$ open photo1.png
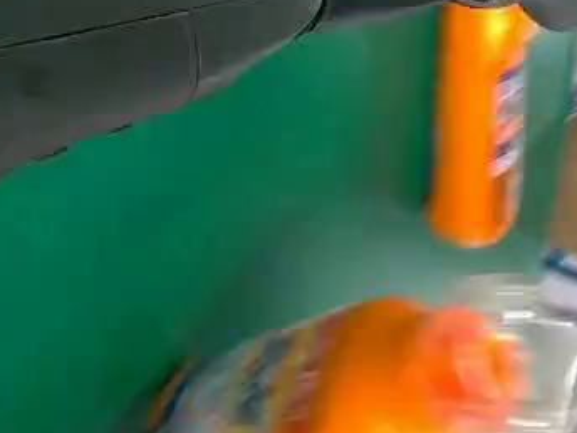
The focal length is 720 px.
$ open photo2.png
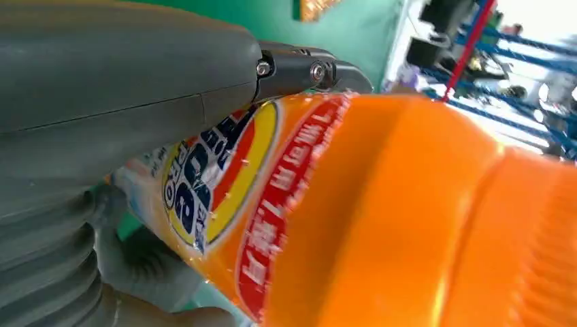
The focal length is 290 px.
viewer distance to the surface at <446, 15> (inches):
33.3
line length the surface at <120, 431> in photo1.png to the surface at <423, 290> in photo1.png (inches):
14.8
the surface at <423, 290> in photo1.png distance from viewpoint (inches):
28.7
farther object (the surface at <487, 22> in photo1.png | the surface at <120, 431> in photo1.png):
surface at <487, 22> in photo1.png
